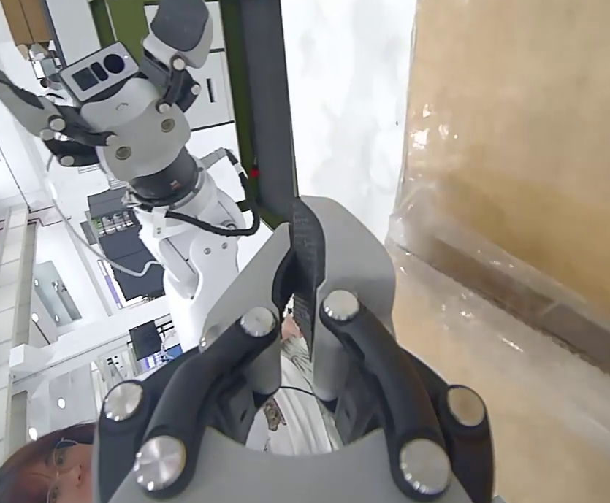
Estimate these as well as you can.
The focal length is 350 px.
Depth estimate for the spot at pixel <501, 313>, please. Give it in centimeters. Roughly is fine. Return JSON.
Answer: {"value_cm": 11}
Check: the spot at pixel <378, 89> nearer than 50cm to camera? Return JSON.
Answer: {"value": true}
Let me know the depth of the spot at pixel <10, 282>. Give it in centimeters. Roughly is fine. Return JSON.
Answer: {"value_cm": 532}
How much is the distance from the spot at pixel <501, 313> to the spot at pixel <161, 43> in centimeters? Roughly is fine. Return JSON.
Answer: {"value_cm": 25}
